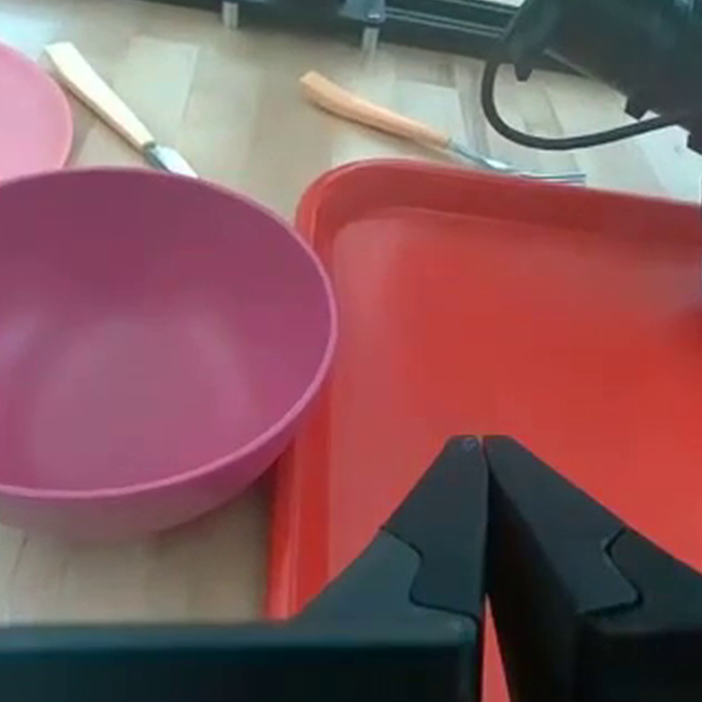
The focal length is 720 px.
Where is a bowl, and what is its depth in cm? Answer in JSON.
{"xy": [84, 336], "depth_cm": 29.2}
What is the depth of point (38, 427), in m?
0.268
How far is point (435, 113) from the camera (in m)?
0.518
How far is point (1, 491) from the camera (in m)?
0.188
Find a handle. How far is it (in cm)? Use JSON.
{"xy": [325, 93], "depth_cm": 48.3}
